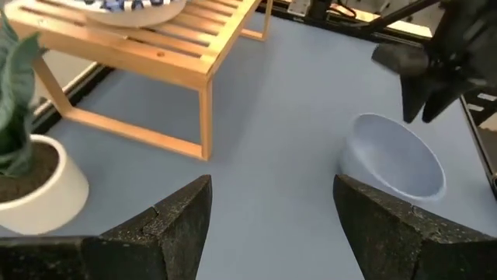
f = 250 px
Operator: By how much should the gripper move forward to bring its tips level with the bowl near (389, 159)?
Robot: 11.3 in
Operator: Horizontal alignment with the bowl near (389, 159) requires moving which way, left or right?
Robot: right
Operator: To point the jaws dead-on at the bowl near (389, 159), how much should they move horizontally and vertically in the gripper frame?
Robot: 8.7 in to the right; 4.5 in down
